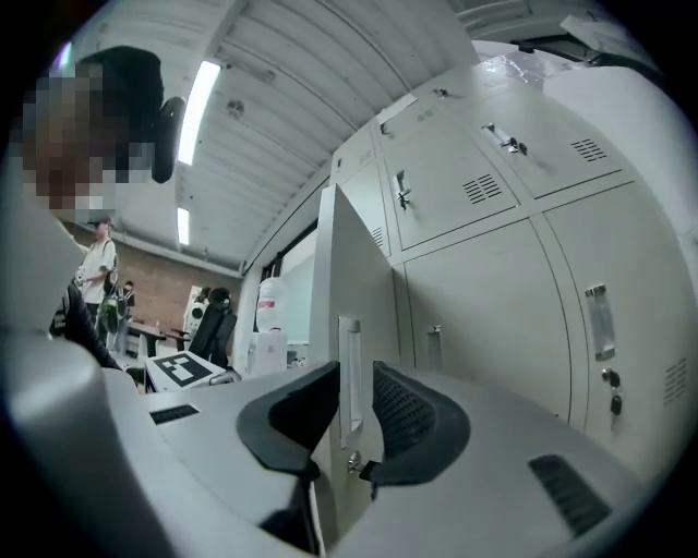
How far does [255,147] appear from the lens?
1637 mm

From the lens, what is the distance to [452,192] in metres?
0.322

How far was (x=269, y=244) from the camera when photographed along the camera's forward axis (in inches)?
126.12

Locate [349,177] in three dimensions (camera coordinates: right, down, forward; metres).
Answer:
(-0.015, -0.468, 0.682)

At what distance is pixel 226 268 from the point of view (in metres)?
3.919

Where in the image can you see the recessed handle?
(349,365)

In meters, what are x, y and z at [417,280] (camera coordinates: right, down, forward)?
(0.136, 0.002, 0.337)

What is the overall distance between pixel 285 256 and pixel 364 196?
3.189 m

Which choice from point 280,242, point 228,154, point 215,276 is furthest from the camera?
point 215,276

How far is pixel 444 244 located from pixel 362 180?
1.493ft

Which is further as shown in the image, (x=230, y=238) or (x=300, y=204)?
(x=230, y=238)

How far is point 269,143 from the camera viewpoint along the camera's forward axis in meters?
1.628

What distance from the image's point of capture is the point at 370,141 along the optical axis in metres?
0.659

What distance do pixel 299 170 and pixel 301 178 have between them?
0.127m

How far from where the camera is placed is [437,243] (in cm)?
32.2

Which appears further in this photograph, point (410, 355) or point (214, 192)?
point (214, 192)

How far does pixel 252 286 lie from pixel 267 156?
3004 mm

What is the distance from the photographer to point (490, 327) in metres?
0.216
